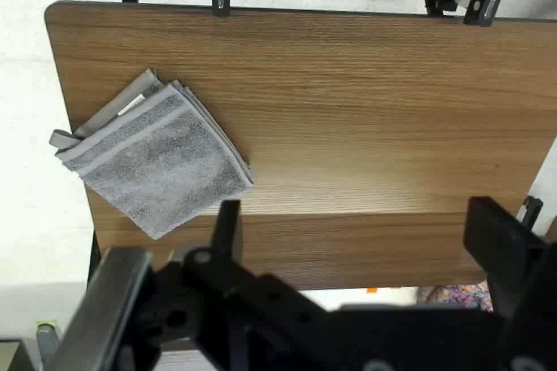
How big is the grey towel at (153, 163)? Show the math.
Actual span ≈ 17.4 cm
Edge pixels: (112, 100), (190, 219)
Span in the image = √((190 - 112)² + (219 - 100)²) = 142 px
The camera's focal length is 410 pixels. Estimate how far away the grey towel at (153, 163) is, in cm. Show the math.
Distance from the camera = focal length · actual span / span in the image = 410 · 17.4 / 142 = 50.2 cm
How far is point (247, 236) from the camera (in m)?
0.610
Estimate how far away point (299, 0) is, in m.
1.082
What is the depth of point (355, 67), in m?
0.476
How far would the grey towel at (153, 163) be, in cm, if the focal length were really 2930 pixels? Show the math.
Distance from the camera = focal length · actual span / span in the image = 2930 · 17.4 / 142 = 359.0 cm
